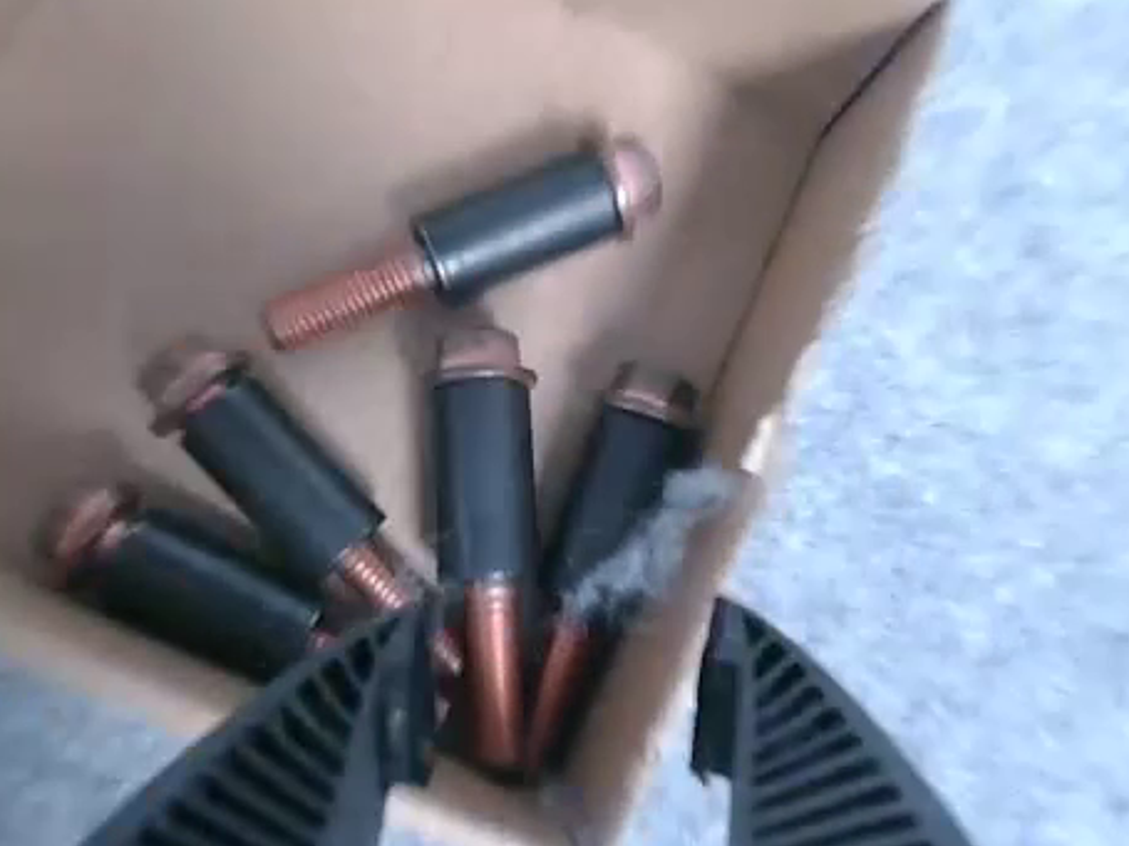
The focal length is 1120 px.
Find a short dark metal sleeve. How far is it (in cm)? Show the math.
Pixel: (549, 212)
Edges: (432, 263), (612, 185)
Size in the image = sqrt((612 - 432)**2 + (263 - 185)**2) = 196 px
True size ~ 3.5 cm
Depth = focal length * true size / size in the image = 1120 * 3.5 / 196 = 20.0 cm
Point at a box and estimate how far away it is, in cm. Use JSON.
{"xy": [102, 88], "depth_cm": 21.3}
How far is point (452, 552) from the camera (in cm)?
19.4
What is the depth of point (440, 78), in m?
0.219
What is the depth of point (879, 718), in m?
0.213
